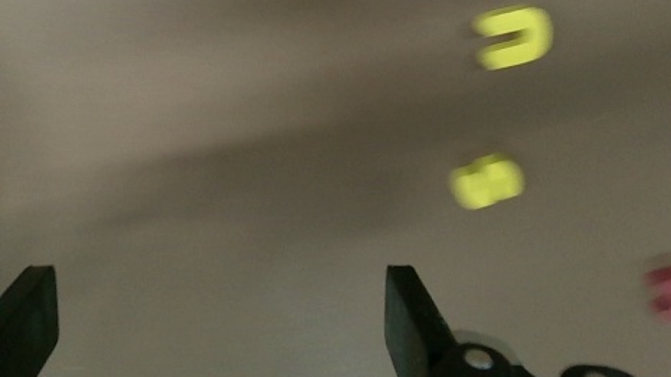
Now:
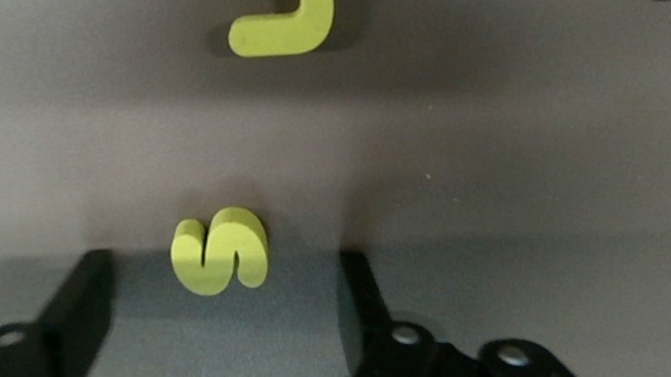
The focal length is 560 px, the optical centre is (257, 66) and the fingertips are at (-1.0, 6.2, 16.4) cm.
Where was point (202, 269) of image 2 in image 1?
[472, 195]
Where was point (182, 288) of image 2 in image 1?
[459, 207]
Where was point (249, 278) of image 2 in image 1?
[506, 194]
